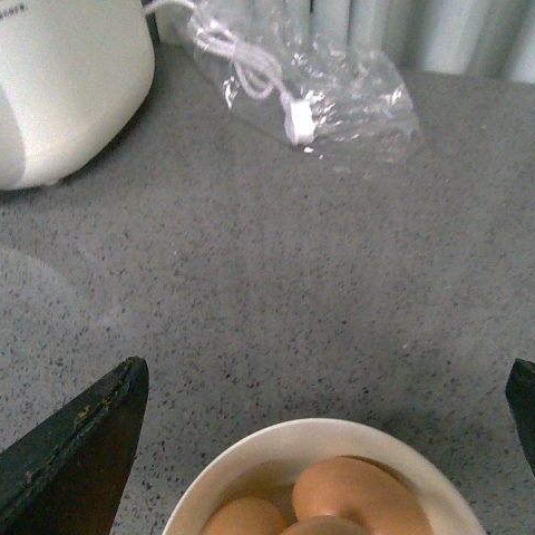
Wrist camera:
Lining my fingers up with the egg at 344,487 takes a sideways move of 1.5 centimetres to the right.
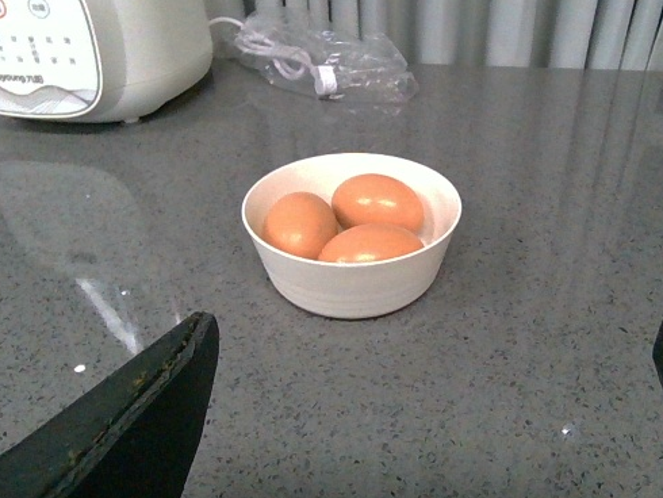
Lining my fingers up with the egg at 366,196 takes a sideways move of 1.9 centimetres to the left.
